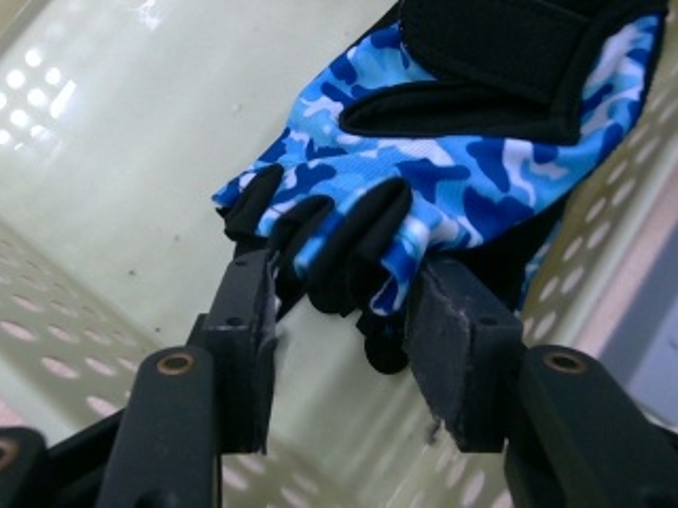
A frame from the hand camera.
**Question:** Please compare the spot at [263, 56] and the spot at [253, 301] and say which is nearer to the camera.
A: the spot at [253, 301]
B: the spot at [263, 56]
**Answer:** A: the spot at [253, 301]

**Question:** closer one? the spot at [70, 159] / the spot at [482, 51]
A: the spot at [482, 51]
B: the spot at [70, 159]
**Answer:** A: the spot at [482, 51]

**Question:** Can you tell how far the spot at [100, 204] is from the camera?
A: 187 mm
B: 129 mm
**Answer:** A: 187 mm

**Question:** Estimate the distance from the camera to the spot at [56, 68].
A: 207 mm
B: 91 mm
C: 137 mm
**Answer:** A: 207 mm

